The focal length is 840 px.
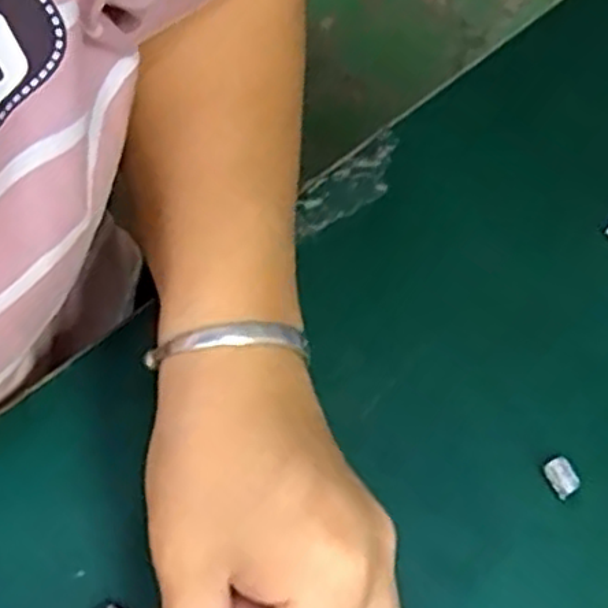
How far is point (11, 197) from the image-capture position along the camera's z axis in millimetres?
210

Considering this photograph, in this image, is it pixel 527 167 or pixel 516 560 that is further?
pixel 527 167

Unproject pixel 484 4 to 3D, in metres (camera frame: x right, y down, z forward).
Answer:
(0.289, -0.487, 1.383)

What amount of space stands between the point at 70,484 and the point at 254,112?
6.16 inches

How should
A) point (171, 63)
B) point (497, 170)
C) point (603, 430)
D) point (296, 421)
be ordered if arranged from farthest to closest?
point (497, 170), point (603, 430), point (171, 63), point (296, 421)

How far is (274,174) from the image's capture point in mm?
295

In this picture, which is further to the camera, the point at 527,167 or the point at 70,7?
the point at 527,167

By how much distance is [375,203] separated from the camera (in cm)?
37.6

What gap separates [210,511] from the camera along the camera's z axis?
24.2cm

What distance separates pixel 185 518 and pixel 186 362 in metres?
0.05

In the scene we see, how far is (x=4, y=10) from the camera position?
0.18 m

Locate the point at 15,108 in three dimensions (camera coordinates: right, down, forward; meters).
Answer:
(-0.070, -0.048, 0.196)

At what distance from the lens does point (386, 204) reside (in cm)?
37.6

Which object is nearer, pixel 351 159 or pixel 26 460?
pixel 26 460

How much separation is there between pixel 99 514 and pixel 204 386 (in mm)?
96

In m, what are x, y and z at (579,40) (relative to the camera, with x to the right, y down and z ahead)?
(0.133, -0.129, 0.421)

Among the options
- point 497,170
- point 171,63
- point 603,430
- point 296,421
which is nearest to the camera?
point 296,421

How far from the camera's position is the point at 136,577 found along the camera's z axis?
0.31m

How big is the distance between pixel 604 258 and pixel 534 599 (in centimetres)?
14.8

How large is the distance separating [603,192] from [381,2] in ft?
3.58

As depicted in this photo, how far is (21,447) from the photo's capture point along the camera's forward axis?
31.7cm

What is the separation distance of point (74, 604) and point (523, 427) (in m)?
0.18

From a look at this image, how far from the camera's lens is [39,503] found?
312mm
